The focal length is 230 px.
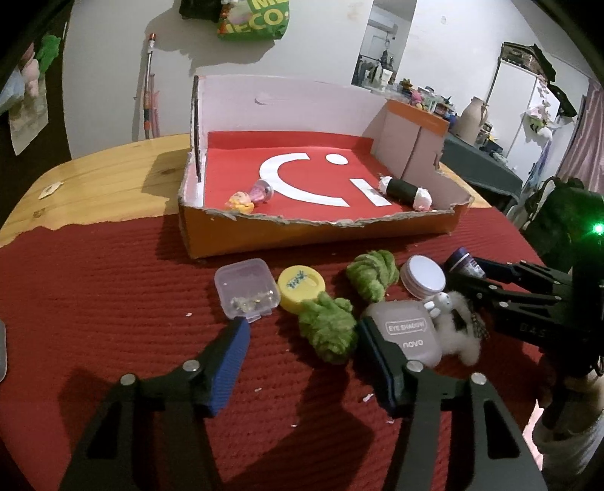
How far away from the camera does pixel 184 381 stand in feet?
0.221

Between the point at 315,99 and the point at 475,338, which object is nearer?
the point at 475,338

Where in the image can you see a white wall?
(321, 42)

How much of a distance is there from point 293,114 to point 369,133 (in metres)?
0.134

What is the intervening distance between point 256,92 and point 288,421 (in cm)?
34.0

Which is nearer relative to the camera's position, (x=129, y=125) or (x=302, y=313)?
(x=302, y=313)

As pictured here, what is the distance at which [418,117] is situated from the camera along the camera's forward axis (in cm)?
23.1

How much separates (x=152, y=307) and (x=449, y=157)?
4.131 ft

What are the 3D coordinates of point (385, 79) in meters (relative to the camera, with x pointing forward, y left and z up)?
(1.041, -0.499, 1.120)

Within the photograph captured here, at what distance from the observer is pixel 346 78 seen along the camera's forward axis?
3.446ft

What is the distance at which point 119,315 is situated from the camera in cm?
11.2

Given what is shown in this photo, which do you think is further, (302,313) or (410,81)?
(410,81)

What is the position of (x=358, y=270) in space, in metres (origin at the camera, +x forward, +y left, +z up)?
(0.146, -0.035, -0.005)

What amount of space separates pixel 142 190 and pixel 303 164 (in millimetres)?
197

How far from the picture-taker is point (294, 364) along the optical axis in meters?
0.119

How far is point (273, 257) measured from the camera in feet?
0.544

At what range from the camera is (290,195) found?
22.1cm

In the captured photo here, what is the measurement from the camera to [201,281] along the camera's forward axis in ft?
0.470

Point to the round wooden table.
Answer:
[98,178]
